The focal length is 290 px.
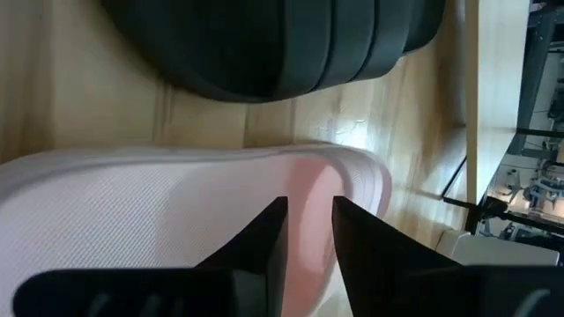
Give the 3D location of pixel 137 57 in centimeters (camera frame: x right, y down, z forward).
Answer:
(-6.5, -4.4, 12.2)

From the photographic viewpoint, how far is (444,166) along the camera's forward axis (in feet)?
1.316

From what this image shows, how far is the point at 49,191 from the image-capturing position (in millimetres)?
100

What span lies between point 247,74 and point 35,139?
0.085 meters

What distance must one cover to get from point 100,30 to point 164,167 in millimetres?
60

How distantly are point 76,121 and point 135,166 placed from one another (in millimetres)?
28

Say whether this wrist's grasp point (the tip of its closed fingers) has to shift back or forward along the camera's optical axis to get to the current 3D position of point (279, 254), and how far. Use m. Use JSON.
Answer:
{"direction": "back", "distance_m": 0.036}

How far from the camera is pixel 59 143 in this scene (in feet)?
0.362

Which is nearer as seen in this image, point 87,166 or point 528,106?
point 87,166

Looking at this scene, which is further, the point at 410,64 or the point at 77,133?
the point at 410,64

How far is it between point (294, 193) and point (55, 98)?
0.435ft

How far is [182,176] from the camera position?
0.134 meters

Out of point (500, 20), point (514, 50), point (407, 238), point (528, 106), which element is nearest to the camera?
point (407, 238)

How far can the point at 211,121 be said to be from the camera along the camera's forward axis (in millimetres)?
152

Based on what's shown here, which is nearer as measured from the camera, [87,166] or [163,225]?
[87,166]

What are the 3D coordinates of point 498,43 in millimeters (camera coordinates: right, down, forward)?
(240, -132, 322)

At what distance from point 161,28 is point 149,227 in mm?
84

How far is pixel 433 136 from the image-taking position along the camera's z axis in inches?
14.01

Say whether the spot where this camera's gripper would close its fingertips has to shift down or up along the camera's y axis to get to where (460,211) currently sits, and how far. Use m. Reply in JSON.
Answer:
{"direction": "down", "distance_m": 0.074}

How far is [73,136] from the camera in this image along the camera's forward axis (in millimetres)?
113

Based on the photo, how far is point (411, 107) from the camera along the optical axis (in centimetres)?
30.1

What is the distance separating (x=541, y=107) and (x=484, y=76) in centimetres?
337.8

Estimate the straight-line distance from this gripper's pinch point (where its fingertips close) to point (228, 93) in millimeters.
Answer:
65

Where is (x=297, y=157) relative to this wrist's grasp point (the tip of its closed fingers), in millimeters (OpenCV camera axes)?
(-5, -20, 72)

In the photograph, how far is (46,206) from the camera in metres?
0.100

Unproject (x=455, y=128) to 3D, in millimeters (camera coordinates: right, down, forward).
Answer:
(237, -44, 402)

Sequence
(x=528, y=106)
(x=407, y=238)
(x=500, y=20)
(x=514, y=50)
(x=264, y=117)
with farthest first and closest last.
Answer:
(x=528, y=106) → (x=514, y=50) → (x=500, y=20) → (x=264, y=117) → (x=407, y=238)
